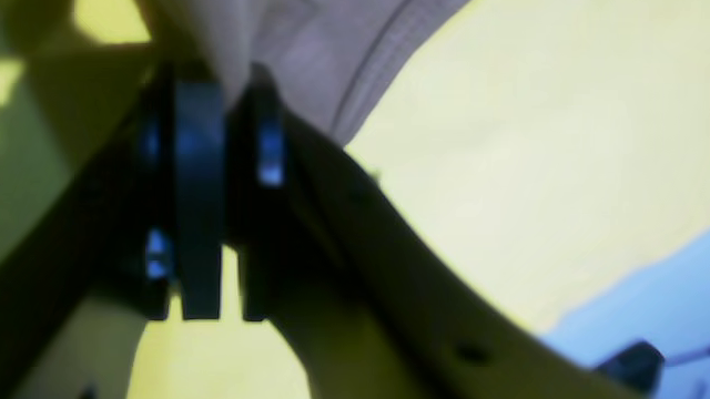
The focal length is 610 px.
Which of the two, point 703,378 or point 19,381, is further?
point 703,378

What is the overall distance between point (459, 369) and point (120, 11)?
0.283 ft

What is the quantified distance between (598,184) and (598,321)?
0.118 meters

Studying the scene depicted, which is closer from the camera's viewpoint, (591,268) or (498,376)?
(498,376)

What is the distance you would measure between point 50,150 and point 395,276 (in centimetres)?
8.8

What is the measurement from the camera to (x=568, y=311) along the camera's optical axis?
301 mm

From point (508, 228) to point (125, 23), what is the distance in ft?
0.507

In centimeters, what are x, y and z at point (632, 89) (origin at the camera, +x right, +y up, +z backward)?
(8.2, 3.5, -20.4)

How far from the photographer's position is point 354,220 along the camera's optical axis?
0.266 ft

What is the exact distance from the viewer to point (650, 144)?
232 millimetres

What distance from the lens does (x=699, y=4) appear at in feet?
0.636

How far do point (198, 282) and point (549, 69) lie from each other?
0.409ft

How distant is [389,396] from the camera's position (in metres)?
0.068

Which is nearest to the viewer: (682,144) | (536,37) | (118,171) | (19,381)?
(19,381)

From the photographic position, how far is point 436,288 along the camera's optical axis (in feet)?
0.237

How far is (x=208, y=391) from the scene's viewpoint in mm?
203

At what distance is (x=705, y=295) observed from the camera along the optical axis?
38.4 cm

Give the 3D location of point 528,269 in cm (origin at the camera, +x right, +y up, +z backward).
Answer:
(6.2, -2.5, -25.3)

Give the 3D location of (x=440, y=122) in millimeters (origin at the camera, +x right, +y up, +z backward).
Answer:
(22, 21, -172)

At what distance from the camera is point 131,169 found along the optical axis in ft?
0.275

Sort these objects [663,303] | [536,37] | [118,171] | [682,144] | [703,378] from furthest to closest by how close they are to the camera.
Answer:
[703,378] → [663,303] → [682,144] → [536,37] → [118,171]

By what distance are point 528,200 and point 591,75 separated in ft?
0.153

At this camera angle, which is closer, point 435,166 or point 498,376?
point 498,376
